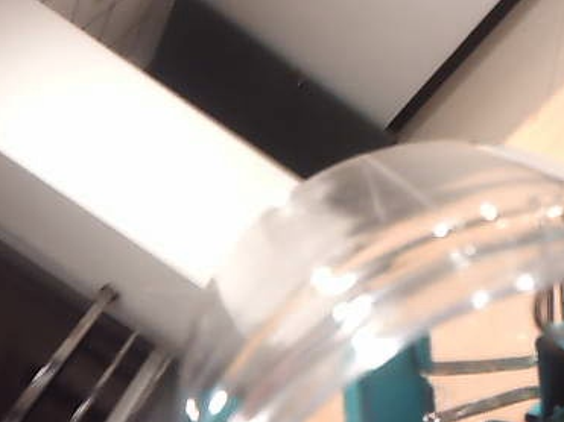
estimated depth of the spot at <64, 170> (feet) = 9
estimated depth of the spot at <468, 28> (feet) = 14
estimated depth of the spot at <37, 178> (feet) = 9
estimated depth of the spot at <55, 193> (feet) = 9
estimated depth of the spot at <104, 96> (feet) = 10
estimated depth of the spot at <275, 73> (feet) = 16
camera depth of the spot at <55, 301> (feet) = 11
